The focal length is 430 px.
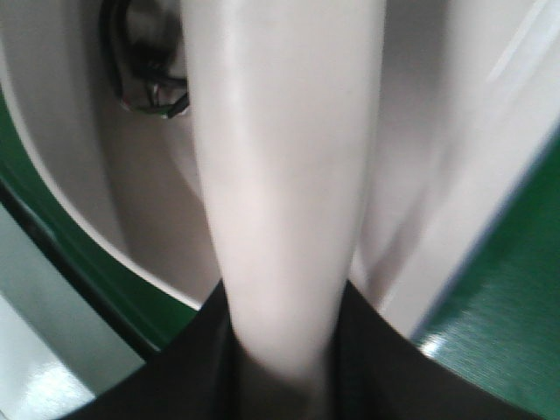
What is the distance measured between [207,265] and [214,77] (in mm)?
94

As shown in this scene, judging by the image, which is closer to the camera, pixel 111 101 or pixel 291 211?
pixel 291 211

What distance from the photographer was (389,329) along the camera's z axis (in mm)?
85

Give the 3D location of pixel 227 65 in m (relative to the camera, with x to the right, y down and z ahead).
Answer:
(-0.010, -0.025, 0.081)

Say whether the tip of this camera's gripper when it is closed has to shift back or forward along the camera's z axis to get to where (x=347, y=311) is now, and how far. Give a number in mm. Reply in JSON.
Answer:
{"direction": "back", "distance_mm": 29}

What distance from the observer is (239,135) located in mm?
84

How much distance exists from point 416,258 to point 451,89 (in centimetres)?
6.8

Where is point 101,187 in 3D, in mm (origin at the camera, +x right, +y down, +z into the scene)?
(-61, -3, 148)

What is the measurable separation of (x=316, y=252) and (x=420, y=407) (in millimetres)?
34

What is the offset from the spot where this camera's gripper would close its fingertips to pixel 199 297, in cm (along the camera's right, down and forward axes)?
(-2.8, 0.5, 2.9)

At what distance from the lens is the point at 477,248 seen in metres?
0.174

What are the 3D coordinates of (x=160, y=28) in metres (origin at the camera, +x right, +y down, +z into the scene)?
(-0.047, -0.066, 0.170)

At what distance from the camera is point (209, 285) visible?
15.5 centimetres

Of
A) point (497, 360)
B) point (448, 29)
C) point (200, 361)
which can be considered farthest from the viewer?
point (497, 360)

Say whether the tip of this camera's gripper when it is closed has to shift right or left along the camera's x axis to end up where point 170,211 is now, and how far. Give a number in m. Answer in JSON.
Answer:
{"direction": "left", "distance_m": 0.043}

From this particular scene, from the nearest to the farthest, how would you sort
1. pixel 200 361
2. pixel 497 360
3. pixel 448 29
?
pixel 200 361
pixel 448 29
pixel 497 360

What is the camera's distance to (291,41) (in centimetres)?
7.8

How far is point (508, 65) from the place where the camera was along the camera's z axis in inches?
6.12

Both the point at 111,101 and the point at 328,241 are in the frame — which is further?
the point at 111,101

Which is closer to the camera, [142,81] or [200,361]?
[200,361]

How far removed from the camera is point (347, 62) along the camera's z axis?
83mm

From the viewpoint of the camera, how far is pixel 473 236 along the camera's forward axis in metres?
0.170

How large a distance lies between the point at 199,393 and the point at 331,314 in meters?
0.032

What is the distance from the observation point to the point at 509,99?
158 millimetres

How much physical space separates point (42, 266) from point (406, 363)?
20.4 cm

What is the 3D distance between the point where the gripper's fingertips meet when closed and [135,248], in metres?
0.058

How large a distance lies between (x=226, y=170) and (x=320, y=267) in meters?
0.028
